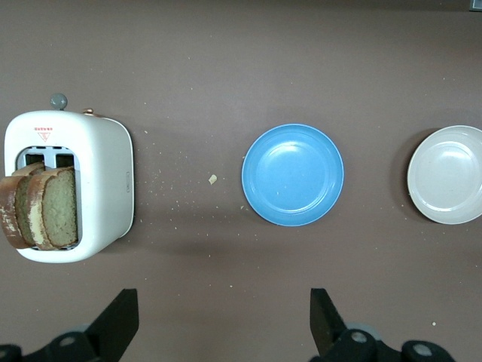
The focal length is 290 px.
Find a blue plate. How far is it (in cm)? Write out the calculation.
Location: (291, 176)
Opposite edges: (242, 174), (343, 174)
Size in pixels = 343 - 242 = 101 px
Physical size ≈ 19.9 cm
Distance from the camera = focal length · physical size / size in pixels = 290 · 19.9 / 101 = 57.1 cm
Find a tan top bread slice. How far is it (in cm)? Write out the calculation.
Location: (50, 192)
Opposite edges: (49, 170), (54, 248)
Size in pixels = √((54 - 49)² + (248 - 170)²) = 78 px
Physical size ≈ 10.2 cm
Distance from the camera = focal length · physical size / size in pixels = 290 · 10.2 / 78 = 37.9 cm
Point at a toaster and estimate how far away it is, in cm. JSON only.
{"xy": [91, 142], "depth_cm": 41.1}
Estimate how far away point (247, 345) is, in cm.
62.3
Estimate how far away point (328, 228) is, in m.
0.602
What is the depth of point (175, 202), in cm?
58.2
